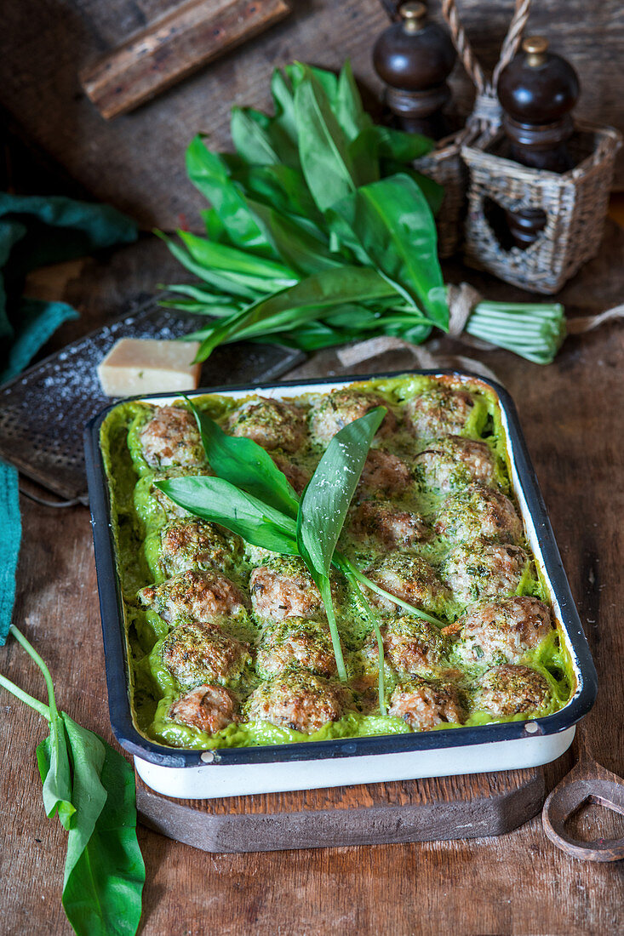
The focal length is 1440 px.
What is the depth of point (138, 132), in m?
0.980
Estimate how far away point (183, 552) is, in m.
0.669
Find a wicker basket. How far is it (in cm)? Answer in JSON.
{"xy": [546, 195], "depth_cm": 85.8}
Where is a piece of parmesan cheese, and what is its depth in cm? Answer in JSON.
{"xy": [149, 367], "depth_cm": 83.6}
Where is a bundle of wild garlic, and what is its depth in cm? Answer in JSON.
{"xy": [328, 231], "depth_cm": 88.7}
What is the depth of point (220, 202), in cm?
90.0
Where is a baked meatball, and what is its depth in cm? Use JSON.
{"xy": [194, 597], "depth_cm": 64.9}
